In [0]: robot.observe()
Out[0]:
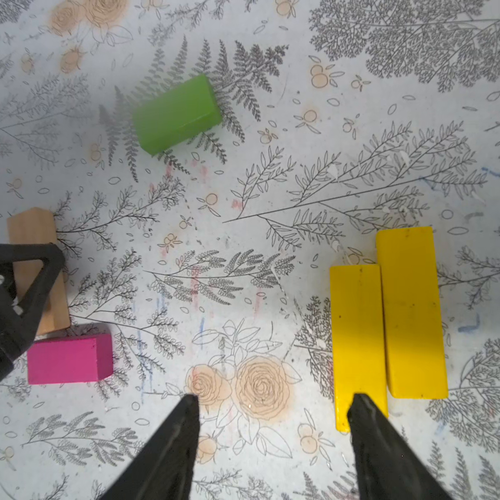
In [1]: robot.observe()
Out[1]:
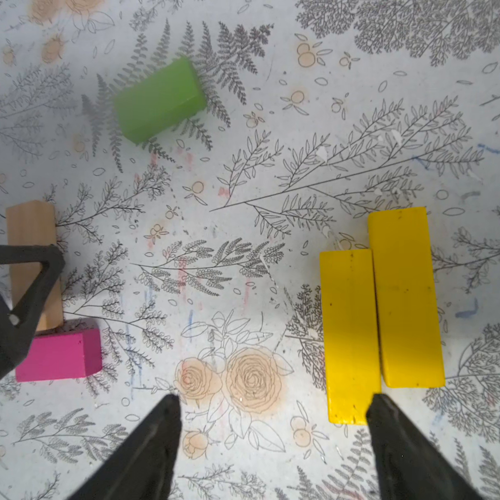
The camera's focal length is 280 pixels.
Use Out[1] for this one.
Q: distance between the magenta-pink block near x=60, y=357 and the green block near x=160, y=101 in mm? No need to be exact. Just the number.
179
